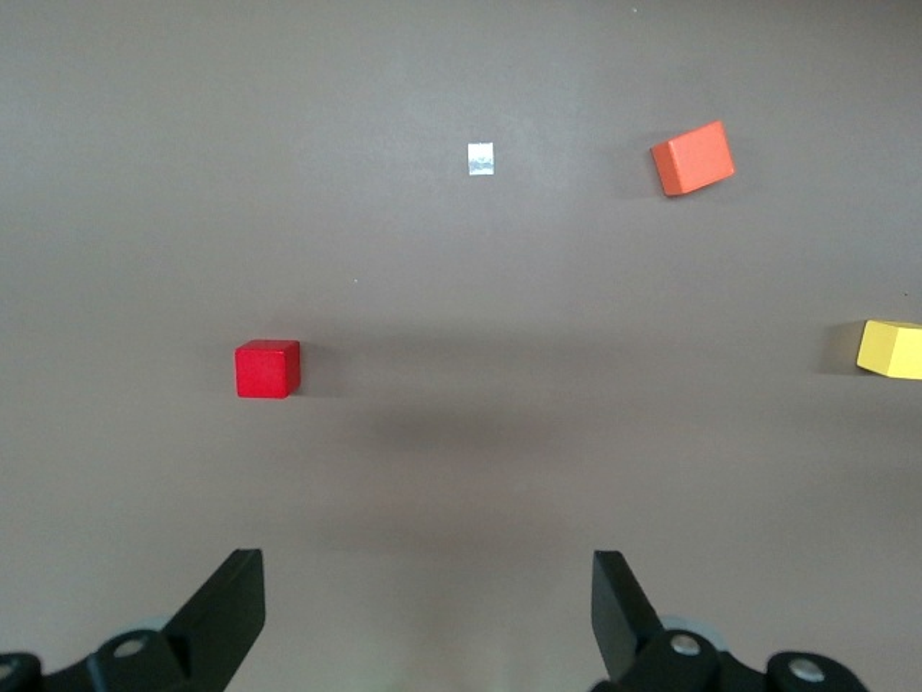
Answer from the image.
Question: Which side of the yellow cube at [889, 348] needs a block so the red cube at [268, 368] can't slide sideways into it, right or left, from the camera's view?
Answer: left

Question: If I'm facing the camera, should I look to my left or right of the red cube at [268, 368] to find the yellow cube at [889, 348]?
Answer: left

